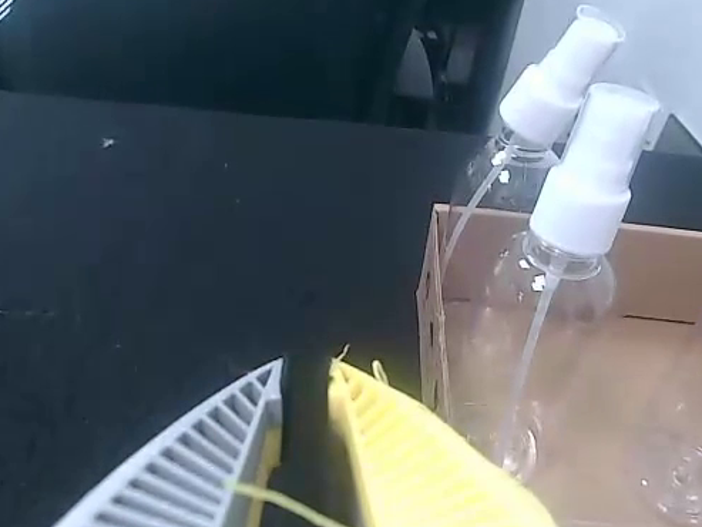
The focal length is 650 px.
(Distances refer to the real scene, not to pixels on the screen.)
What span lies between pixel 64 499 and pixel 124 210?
160 mm

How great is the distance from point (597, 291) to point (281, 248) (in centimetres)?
17.5

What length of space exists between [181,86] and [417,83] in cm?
31.0

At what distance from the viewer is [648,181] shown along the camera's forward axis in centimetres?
41.5

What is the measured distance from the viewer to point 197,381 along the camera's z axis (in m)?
0.257

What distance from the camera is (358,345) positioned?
280mm

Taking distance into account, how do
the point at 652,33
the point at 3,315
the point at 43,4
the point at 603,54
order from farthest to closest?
the point at 652,33
the point at 43,4
the point at 3,315
the point at 603,54

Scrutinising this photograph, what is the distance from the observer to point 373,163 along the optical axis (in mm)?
397

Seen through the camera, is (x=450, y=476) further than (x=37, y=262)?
No

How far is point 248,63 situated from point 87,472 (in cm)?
44.5

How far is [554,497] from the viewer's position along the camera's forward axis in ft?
0.760

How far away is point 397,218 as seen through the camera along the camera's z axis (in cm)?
35.5

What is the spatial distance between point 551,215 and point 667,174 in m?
0.298

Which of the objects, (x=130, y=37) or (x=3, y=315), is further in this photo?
(x=130, y=37)

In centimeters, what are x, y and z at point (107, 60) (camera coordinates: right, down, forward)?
(-21.3, -17.8, 57.1)

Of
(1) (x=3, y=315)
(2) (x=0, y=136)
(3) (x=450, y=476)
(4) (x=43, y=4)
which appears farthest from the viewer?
(4) (x=43, y=4)

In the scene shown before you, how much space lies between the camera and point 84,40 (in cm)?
55.9

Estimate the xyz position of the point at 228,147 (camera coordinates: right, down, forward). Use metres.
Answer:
(-0.074, -0.070, 0.392)

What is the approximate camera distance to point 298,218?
34.5 centimetres

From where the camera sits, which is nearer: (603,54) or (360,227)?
(603,54)

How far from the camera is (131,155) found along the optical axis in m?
0.374

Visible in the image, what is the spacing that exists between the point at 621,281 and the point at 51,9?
0.496 meters

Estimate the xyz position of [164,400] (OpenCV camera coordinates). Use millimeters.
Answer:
(-71, 52, 249)
